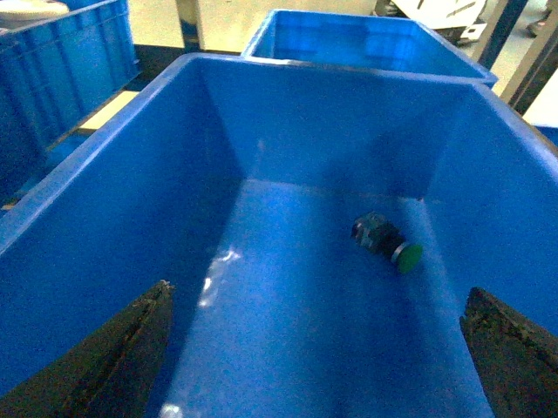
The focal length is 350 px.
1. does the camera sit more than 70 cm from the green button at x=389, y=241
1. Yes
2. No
2. No
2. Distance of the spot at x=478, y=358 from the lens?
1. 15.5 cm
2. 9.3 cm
2. 9.3 cm
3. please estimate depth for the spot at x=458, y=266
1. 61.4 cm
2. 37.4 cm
2. 37.4 cm
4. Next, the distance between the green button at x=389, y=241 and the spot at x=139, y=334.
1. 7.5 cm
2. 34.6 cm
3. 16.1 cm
2. 34.6 cm
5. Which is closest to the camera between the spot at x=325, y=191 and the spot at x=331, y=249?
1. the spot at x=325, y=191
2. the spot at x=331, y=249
2. the spot at x=331, y=249
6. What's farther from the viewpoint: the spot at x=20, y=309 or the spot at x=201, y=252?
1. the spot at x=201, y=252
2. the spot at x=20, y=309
1. the spot at x=201, y=252
